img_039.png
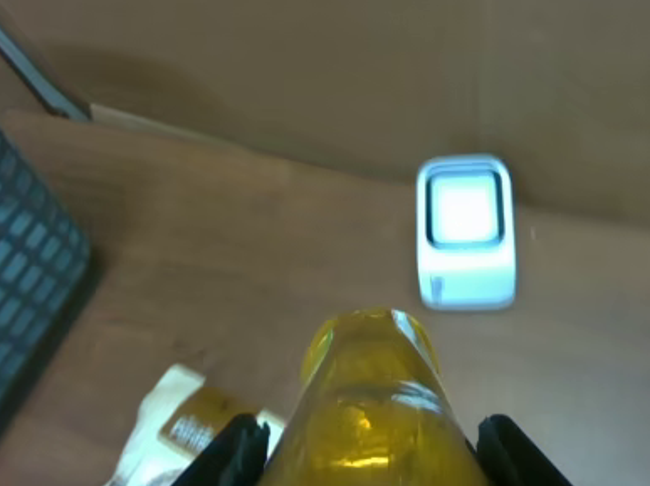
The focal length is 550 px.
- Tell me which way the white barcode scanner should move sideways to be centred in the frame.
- left
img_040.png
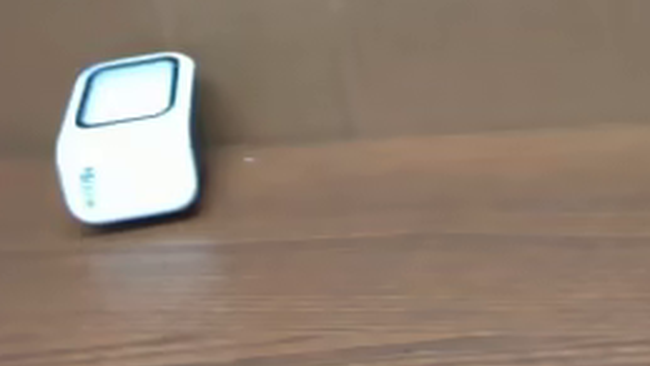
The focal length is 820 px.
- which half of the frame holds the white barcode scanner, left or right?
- left
